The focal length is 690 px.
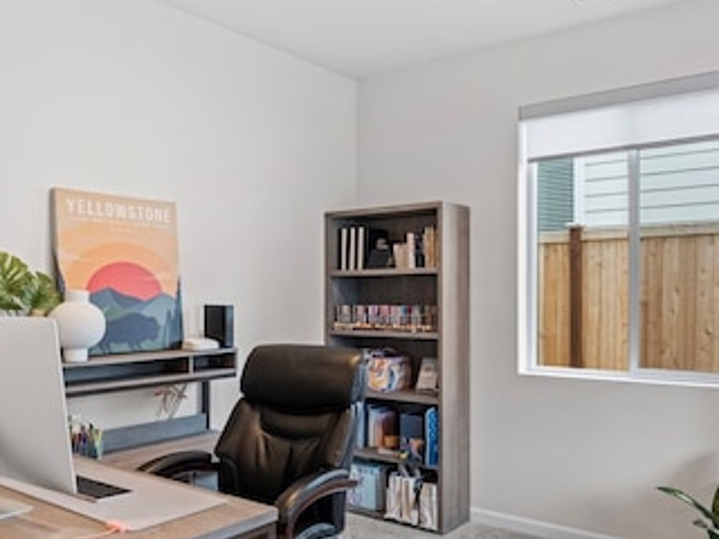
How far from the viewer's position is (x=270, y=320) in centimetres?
394

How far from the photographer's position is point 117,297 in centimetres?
314

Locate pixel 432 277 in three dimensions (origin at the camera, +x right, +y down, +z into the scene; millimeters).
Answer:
(447, 50, 4029)

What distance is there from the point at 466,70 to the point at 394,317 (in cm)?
148

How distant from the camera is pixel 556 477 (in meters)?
3.47

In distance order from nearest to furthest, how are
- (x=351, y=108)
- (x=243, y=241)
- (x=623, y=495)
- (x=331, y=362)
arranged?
(x=331, y=362), (x=623, y=495), (x=243, y=241), (x=351, y=108)

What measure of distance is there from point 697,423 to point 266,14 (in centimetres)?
289

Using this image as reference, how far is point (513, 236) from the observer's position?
3.69m

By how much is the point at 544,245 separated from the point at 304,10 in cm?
177

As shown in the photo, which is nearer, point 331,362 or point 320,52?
point 331,362

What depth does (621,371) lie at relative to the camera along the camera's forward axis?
354 centimetres

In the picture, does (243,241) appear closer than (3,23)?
No

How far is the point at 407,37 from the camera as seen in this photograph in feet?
12.4

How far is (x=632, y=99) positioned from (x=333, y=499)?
2374 mm

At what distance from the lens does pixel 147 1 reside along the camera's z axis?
3.40 m

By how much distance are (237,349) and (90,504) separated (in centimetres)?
169

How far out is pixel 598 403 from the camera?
3327 mm

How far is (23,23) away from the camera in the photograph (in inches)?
117

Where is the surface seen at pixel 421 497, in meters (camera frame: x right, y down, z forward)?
(0.35, 1.25, 3.69)

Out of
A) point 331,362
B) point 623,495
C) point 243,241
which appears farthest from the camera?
point 243,241

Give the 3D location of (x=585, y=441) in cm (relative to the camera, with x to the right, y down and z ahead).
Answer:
(117, 89, 337)

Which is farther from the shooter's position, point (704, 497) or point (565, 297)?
point (565, 297)

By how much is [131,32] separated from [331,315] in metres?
1.82
